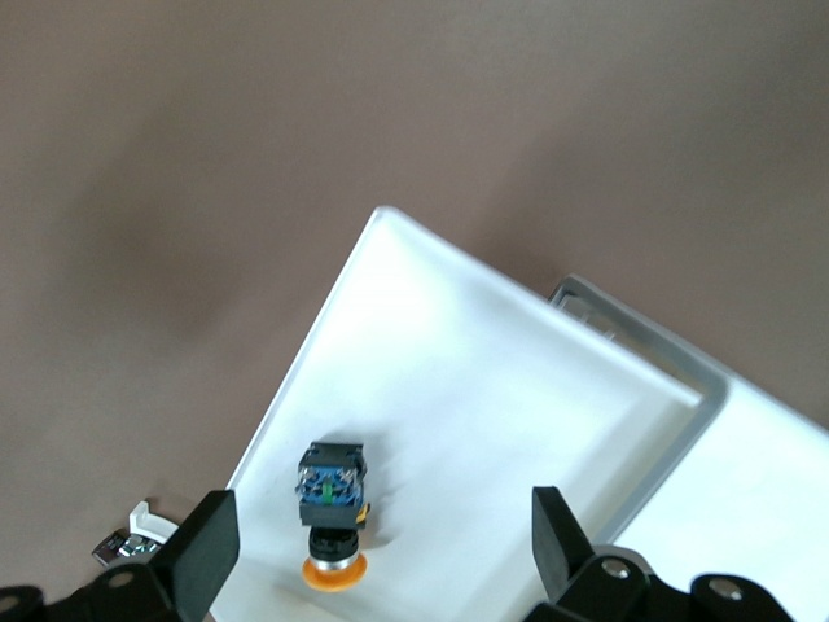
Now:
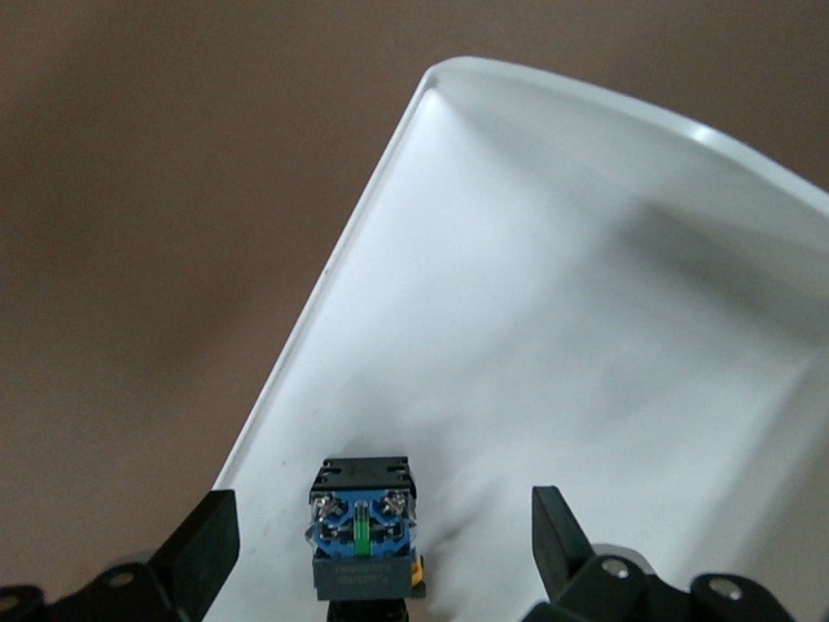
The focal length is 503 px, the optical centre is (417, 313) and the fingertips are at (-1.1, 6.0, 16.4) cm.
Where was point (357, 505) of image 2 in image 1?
[325, 475]
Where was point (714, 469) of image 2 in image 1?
[562, 469]
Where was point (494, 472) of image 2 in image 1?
[420, 456]
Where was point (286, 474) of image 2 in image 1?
[288, 449]
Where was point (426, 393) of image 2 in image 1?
[377, 406]
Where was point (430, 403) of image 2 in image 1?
[380, 412]
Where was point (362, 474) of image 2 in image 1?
[330, 456]
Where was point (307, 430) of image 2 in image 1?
[301, 423]
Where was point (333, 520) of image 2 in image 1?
[310, 482]
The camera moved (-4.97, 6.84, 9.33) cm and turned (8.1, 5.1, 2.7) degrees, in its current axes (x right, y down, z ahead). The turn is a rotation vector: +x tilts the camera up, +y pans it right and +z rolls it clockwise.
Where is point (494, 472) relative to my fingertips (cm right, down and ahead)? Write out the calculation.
Match in image 1: (420, 456)
Lens distortion: small
Without the rotation = (420, 456) rotated by (-8.1, -5.1, -2.7) degrees = (383, 538)
Parallax in x = 383 − 494 = -111 px
Pixels from centre = 383 − 417 = -34 px
Depth = (focal length × move right − pixels from centre × move ahead) / parallax = (503 × (-4.97) − (-34) × 9.33) / (-111) = (-2499.91 − (-317.22)) / (-111) = -2182.69 / (-111) = 19.7 cm
Right of the camera = (x − centre x) × depth / focal length = (494 − 417) × 19.7 / 503 = 3.0 cm
Down from the camera = (y − centre y) × depth / focal length = (472 − 313) × 19.7 / 503 = 6.2 cm
Offset = (right, down, depth) − fingertips = (3.0, 6.2, 19.7) − (-1.1, 6.0, 16.4) = (4.1, 0.2, 3.3) cm
If I closed now, would that point be between the fingertips? no
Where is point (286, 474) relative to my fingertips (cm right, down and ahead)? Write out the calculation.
Match in image 1: (288, 449)
Lens distortion: small
Without the rotation = (288, 449) rotated by (-8.1, -5.1, -2.7) degrees = (240, 542)
Parallax in y = 542 − 474 = 68 px
Pixels from centre = 542 − 313 = 229 px
Depth = (focal length × move down − pixels from centre × move ahead) / parallax = (503 × 6.84 − 229 × 9.33) / 68 = (3440.52 − 2136.57) / 68 = 1303.95 / 68 = 19.2 cm
Right of the camera = (x − centre x) × depth / focal length = (286 − 417) × 19.2 / 503 = -5.0 cm
Down from the camera = (y − centre y) × depth / focal length = (474 − 313) × 19.2 / 503 = 6.1 cm
Offset = (right, down, depth) − fingertips = (-5.0, 6.1, 19.2) − (-1.1, 6.0, 16.4) = (-3.9, 0.1, 2.8) cm
If I closed now, would that point be between the fingertips? no
